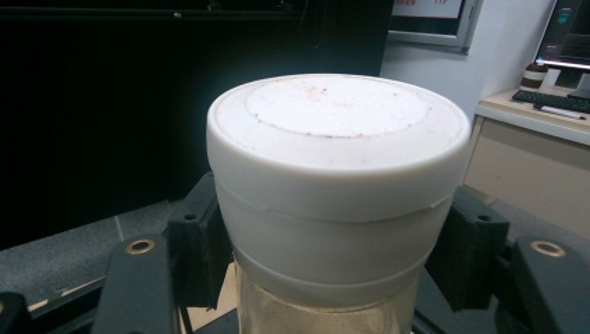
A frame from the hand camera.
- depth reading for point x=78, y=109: 1029 mm
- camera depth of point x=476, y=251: 79 mm
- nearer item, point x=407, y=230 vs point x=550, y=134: point x=407, y=230
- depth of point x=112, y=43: 1013 mm
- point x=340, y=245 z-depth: 61 mm
